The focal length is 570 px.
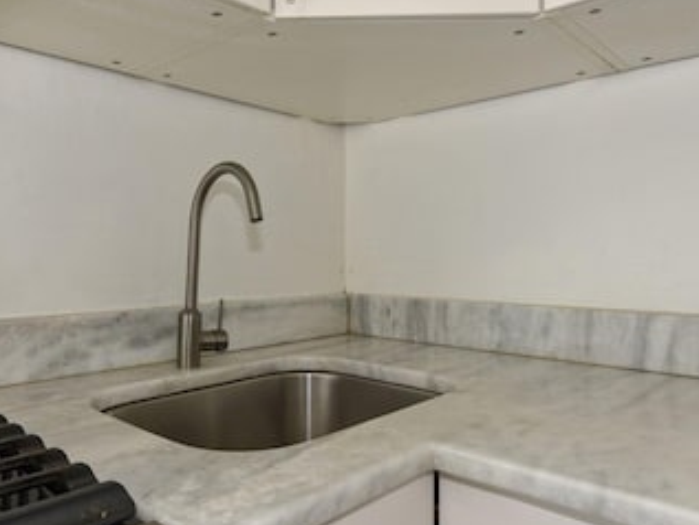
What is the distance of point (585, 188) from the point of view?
4.25ft

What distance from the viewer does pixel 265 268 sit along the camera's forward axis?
1.44 m

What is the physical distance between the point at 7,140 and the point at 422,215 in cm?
99

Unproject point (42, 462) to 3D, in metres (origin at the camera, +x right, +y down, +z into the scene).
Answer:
(-0.33, 0.21, 0.59)

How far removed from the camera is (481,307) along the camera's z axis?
1.42 metres

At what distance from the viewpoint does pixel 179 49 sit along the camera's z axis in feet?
3.29

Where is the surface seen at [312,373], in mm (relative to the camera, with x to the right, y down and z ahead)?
(-95, 243, 1305)

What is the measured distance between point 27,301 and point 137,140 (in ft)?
1.29

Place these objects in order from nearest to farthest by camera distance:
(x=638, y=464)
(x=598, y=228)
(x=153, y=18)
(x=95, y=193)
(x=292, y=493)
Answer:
1. (x=292, y=493)
2. (x=638, y=464)
3. (x=153, y=18)
4. (x=95, y=193)
5. (x=598, y=228)

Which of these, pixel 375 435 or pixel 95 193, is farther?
pixel 95 193

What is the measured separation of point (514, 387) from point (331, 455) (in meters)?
0.48

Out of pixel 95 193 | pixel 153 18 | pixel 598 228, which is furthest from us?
pixel 598 228

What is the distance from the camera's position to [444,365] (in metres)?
1.24

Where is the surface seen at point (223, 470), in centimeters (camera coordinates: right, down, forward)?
(-14, 22, 63)

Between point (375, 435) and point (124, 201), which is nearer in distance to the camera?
point (375, 435)

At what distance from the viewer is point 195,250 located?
1.14m

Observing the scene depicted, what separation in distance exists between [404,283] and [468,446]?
2.74 ft

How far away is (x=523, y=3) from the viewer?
90 cm

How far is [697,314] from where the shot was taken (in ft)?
3.90

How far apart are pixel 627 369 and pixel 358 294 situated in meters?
0.67

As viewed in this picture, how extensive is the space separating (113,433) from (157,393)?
1.01 feet

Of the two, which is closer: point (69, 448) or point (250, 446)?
point (69, 448)

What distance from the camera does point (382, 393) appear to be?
1221 mm
